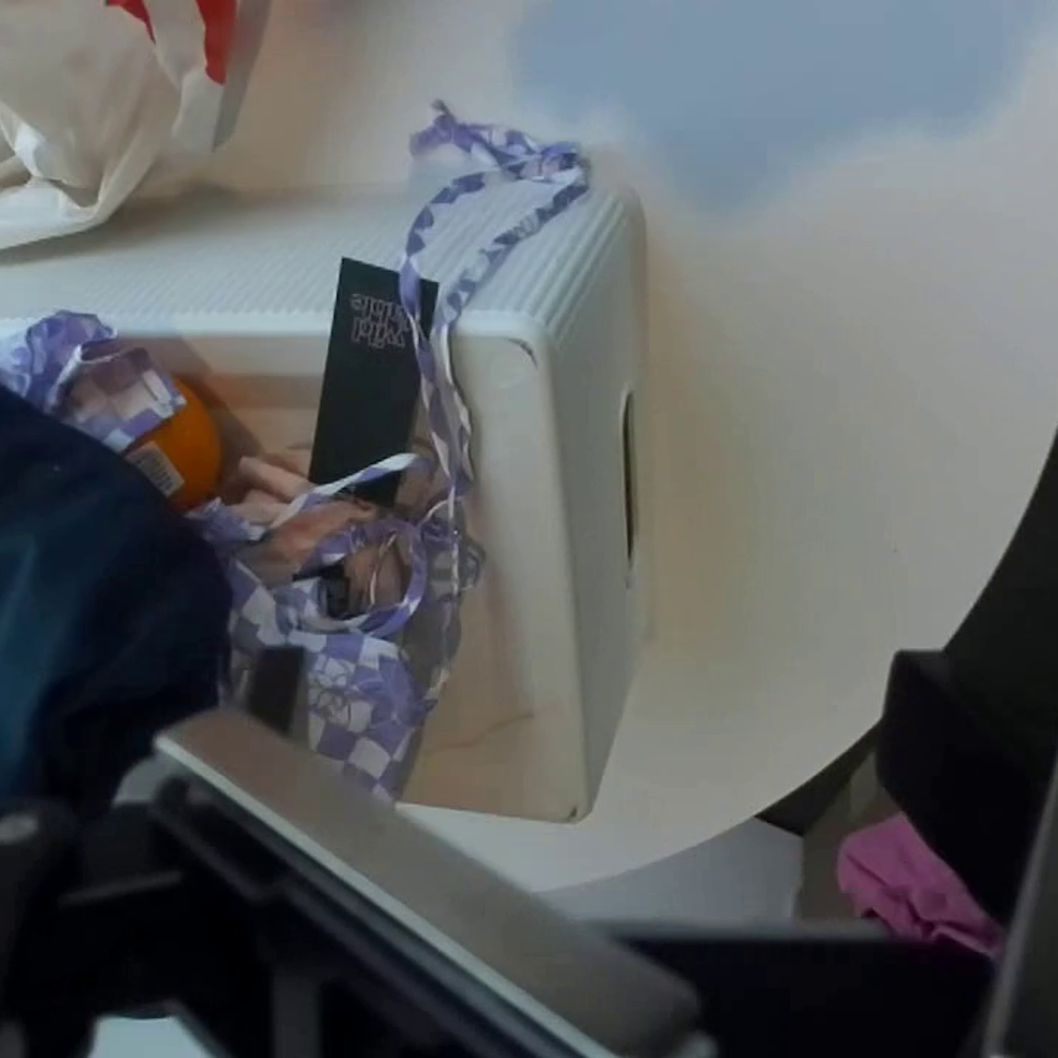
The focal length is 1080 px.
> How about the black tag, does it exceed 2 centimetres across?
Yes
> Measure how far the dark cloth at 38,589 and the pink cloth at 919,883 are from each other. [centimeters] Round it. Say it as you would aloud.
One hundred twenty centimetres
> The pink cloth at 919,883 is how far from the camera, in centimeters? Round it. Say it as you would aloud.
One hundred twenty-four centimetres
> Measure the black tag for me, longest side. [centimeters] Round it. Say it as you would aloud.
Eight centimetres
